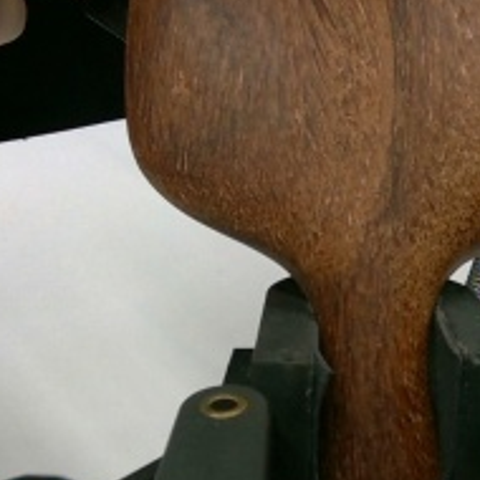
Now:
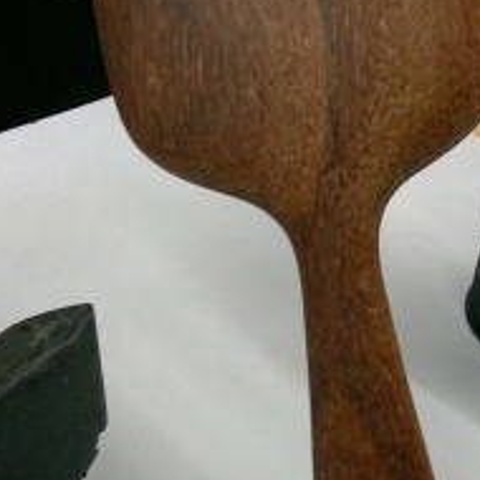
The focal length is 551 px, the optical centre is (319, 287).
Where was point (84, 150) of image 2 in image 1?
[73, 171]
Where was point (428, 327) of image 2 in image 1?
hidden
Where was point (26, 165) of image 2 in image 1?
[12, 179]
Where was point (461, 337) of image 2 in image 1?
hidden
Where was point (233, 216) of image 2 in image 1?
[219, 248]
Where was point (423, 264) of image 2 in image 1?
hidden
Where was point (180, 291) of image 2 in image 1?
[163, 315]
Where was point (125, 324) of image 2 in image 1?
[105, 342]
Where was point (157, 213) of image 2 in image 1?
[144, 238]
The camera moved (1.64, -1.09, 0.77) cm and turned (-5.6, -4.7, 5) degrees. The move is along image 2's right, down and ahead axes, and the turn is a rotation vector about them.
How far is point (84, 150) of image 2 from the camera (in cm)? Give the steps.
Same point in image 1: (73, 171)
Lens distortion: small
Corrected for the turn = (73, 171) rotated by (5.6, 4.7, -5) degrees = (109, 138)
Shift in x = 109 - 84 = 25 px
Pixels from centre = 109 - 319 = -210 px
Depth = (focal length * move right - pixels from centre * move ahead) / shift = (551 * 1.64 - (-210) * 0.77) / 25 = (903.64 - (-161.7)) / 25 = 1065.34 / 25 = 42.6 cm
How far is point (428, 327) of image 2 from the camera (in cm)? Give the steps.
Same point in image 1: hidden, so can't triangulate
Depth ≈ 29.5 cm
